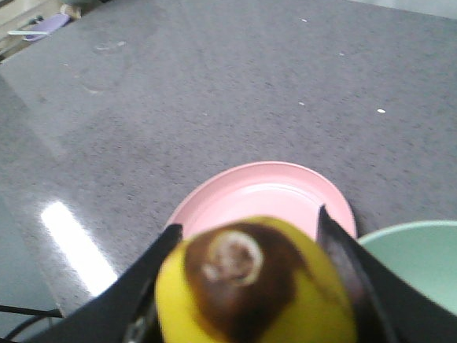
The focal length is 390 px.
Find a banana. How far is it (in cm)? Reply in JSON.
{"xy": [250, 280], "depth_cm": 7.2}
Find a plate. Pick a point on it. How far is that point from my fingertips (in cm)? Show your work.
Where the fingertips would meet: pixel (255, 251), depth ≈ 11.7 cm
Plate: pixel (287, 191), depth ≈ 42.9 cm
Ahead = object depth - fingertip depth = 42.9 - 11.7 = 31.2 cm
Right of the fingertips ≈ 4.4 cm
Down from the fingertips ≈ 2.0 cm
Distance = √(ahead² + right² + down²) = √(31.2² + 4.4² + 2.0²) = 31.6 cm
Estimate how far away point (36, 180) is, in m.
0.583
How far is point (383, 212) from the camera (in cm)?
38.8
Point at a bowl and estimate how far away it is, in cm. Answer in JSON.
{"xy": [447, 260], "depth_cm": 27.7}
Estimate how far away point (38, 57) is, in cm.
91.2
